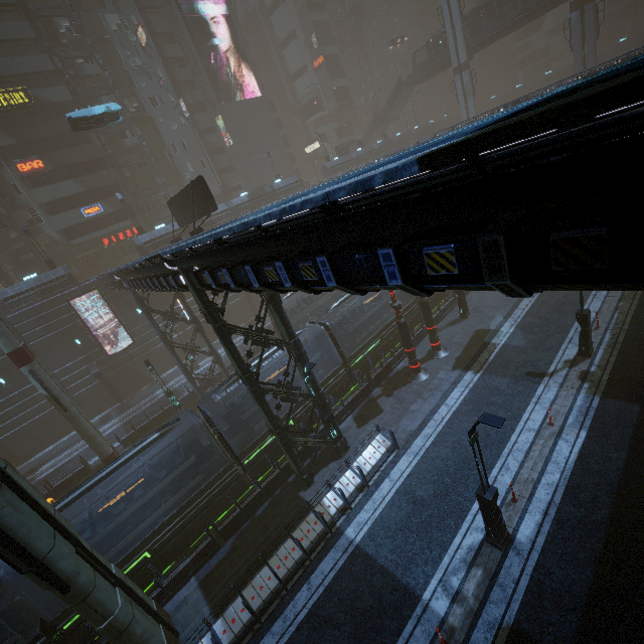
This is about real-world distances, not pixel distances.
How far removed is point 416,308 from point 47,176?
42545 millimetres

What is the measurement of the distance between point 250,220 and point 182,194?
19687 millimetres

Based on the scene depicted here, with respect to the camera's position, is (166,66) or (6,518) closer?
(6,518)

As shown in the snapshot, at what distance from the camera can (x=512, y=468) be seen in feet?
41.1

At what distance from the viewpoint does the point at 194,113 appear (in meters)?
49.7

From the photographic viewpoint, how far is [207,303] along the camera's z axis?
11633 mm

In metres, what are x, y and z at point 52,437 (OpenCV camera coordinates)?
(-25.52, 10.92, 30.53)

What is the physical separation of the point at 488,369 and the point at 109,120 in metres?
36.4

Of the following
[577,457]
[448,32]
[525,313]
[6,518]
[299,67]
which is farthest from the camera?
[299,67]

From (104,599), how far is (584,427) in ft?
57.6

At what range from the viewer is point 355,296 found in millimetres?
29672

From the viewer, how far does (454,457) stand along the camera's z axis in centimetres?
1386

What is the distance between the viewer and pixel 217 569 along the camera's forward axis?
527 inches

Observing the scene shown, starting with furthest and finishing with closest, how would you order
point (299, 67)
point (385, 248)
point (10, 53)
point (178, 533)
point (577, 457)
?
point (299, 67) → point (10, 53) → point (178, 533) → point (577, 457) → point (385, 248)

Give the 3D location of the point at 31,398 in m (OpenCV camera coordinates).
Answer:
(-26.33, 6.98, 29.20)

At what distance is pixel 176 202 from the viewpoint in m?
22.8

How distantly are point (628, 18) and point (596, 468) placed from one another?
116078 millimetres

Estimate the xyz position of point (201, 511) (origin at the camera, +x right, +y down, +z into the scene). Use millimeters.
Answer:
(-5613, 8854, 15031)

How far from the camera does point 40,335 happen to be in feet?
96.0

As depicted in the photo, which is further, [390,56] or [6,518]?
[390,56]

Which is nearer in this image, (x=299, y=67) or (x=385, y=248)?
(x=385, y=248)

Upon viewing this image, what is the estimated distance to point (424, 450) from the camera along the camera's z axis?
14734 millimetres

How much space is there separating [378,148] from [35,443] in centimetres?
6057
